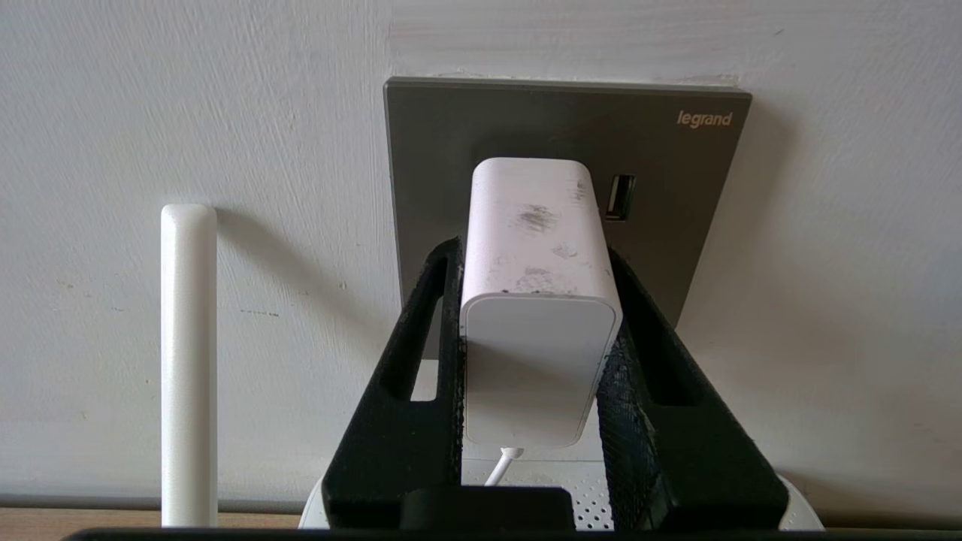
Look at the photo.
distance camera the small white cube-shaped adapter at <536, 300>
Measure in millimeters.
90 mm

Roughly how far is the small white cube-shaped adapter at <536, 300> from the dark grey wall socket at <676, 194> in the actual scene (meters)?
0.063 m

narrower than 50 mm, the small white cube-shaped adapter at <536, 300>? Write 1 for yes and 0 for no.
1

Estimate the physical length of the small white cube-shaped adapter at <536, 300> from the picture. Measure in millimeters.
72 mm

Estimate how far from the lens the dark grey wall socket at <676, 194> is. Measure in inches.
5.1 in

